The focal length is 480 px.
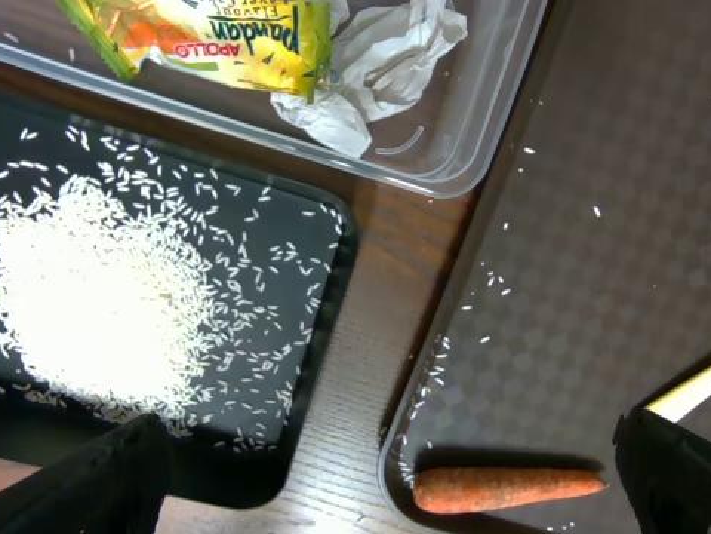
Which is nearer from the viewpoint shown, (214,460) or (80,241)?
(80,241)

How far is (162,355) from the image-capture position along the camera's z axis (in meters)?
0.30

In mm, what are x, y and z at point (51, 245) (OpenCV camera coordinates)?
(-173, -12, 285)

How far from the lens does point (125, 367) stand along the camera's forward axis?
29.9 centimetres

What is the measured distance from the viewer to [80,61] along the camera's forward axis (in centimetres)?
26.8

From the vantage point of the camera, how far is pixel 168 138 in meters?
0.28

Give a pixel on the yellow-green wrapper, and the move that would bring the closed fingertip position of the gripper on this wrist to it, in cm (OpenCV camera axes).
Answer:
[209,30], offset (-7.2, -14.2, 12.8)

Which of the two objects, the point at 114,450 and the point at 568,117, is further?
the point at 568,117

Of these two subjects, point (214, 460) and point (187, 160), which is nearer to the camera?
point (187, 160)

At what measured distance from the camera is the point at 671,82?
0.899 feet

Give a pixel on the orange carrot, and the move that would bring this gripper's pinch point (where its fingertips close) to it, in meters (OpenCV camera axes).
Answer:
(507, 485), offset (0.095, 0.111, 0.215)

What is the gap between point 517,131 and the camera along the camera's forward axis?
0.912 ft

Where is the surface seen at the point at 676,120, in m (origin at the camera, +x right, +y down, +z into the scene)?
(0.196, -0.089, 0.278)

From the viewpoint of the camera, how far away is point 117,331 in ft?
0.97

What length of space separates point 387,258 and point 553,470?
0.19 m

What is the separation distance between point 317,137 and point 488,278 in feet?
0.43

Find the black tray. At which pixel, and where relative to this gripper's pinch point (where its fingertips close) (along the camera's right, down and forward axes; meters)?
(256, 465), offset (-0.068, 0.092, 0.216)

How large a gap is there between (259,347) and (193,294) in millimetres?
51

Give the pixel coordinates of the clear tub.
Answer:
(476, 134)

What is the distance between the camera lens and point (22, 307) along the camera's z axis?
0.957 feet

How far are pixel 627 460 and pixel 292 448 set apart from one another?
0.25 metres
